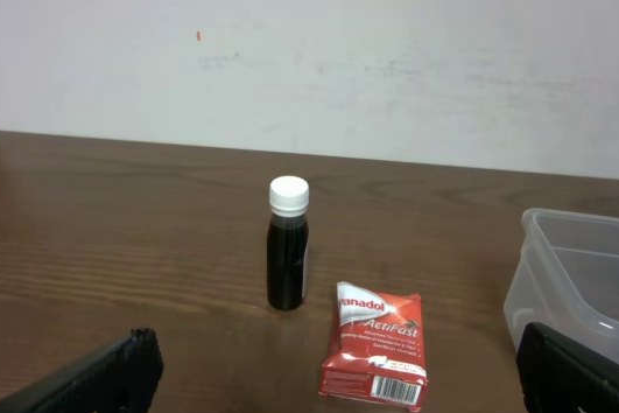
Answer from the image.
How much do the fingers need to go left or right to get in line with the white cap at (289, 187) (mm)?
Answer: Probably 30 millimeters left.
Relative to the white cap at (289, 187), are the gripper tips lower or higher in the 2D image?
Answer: In the 2D image, the gripper tips appear lower than the white cap at (289, 187).
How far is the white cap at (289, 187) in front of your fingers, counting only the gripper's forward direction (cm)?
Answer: 18.9 centimeters forward.
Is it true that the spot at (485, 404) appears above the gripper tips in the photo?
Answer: No.
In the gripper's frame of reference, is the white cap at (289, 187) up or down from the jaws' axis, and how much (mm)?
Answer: Go 36 millimeters down.
